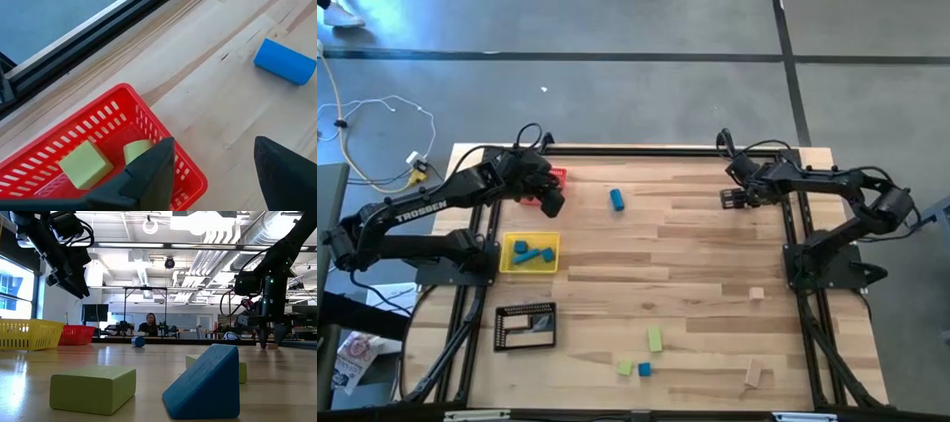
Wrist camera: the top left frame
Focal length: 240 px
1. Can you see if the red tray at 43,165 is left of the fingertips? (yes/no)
Yes
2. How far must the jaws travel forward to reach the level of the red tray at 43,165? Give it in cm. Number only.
8.5
